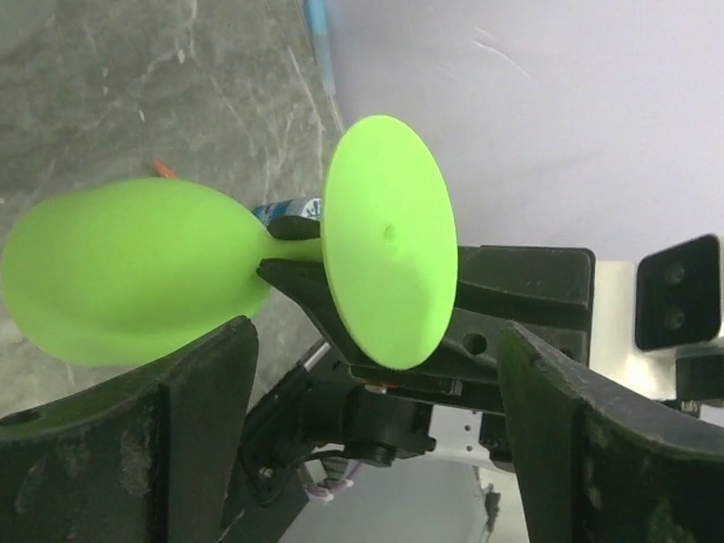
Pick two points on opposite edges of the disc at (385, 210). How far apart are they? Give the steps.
Physical span ≈ 7.3 cm
Edges: (375, 117), (403, 369)
Span in pixels = √((403 - 375)² + (369 - 117)²) = 254 px
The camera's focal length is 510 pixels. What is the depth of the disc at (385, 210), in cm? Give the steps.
Depth = focal length · physical span / span in pixels = 510 · 7.3 / 254 = 14.7 cm
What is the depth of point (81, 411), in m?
0.078
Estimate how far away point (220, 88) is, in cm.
48.3
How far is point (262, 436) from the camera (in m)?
0.480
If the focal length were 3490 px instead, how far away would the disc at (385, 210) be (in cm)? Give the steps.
Depth = focal length · physical span / span in pixels = 3490 · 7.3 / 254 = 100.3 cm
